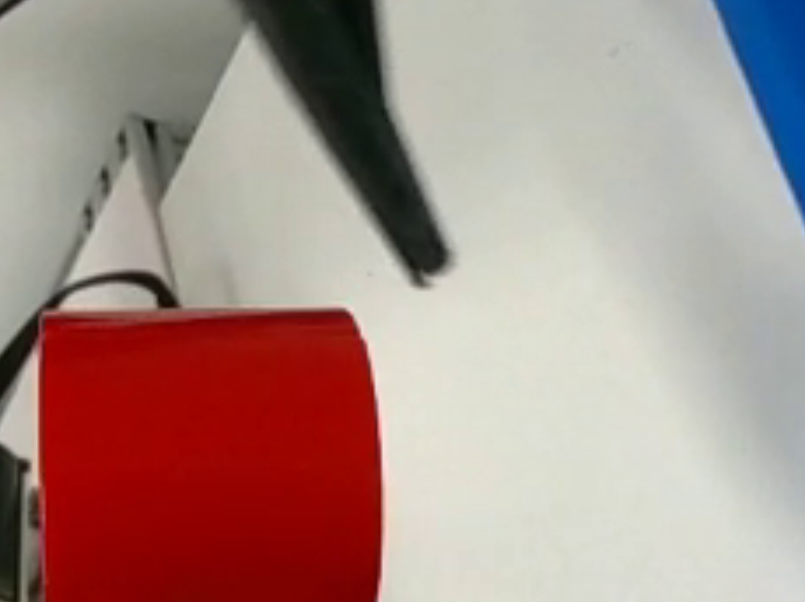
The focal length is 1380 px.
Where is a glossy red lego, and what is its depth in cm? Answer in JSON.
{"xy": [208, 439], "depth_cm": 12.7}
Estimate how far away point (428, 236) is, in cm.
16.8
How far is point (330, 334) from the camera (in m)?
0.137
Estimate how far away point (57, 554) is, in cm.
12.6
